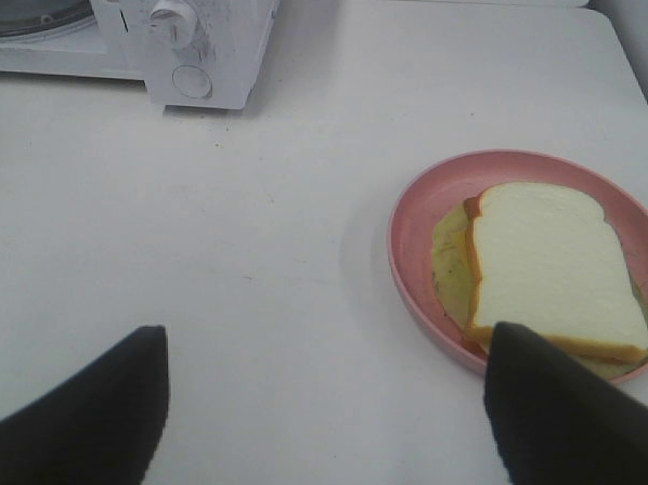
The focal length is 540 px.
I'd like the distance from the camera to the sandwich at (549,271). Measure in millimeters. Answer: Its depth is about 362 millimeters.
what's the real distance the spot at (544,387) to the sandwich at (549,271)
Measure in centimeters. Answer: 28.9 centimeters or so.
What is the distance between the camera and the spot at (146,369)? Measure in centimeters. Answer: Close to 10.6 centimeters.
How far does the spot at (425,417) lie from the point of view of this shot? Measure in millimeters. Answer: Its depth is about 353 millimeters.
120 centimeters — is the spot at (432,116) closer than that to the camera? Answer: Yes
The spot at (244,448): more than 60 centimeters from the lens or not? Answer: No
